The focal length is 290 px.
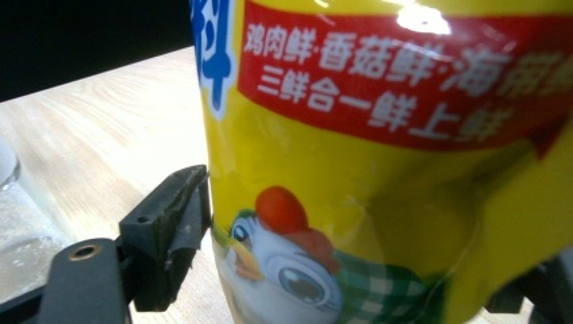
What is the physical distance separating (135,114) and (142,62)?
23.2 cm

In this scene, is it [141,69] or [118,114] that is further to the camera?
[141,69]

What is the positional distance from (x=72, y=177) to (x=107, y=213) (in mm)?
73

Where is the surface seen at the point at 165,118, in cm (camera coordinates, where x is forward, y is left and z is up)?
(31.9, 13.1, 4.8)

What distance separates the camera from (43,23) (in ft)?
1.533

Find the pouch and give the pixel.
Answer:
(377, 168)

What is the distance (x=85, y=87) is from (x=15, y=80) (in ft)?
0.404

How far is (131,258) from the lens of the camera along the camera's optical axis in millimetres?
66

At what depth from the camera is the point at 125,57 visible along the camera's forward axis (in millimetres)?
580

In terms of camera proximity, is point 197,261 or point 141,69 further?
point 141,69

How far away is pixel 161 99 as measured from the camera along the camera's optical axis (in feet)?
1.203

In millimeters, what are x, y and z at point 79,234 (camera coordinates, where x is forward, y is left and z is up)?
(187, 132, -46)

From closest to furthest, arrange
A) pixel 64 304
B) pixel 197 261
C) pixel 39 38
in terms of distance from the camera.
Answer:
pixel 64 304
pixel 197 261
pixel 39 38

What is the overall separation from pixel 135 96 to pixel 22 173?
0.531ft

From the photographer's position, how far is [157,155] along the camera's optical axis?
0.839ft

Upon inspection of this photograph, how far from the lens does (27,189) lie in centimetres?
23.5

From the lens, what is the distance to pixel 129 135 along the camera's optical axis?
0.294 m

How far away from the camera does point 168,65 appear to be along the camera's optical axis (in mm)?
489
